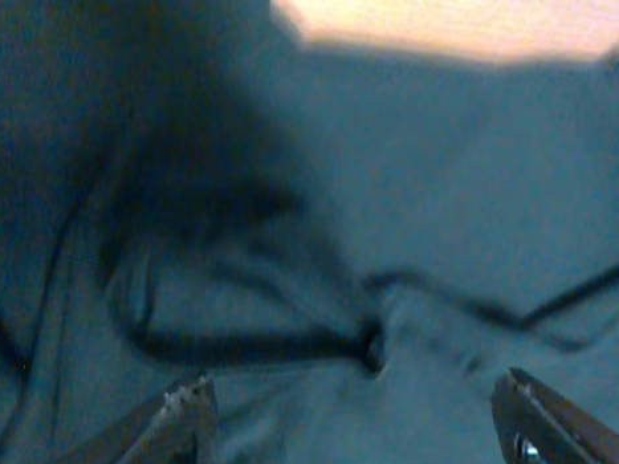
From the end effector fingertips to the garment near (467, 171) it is 227 millimeters.
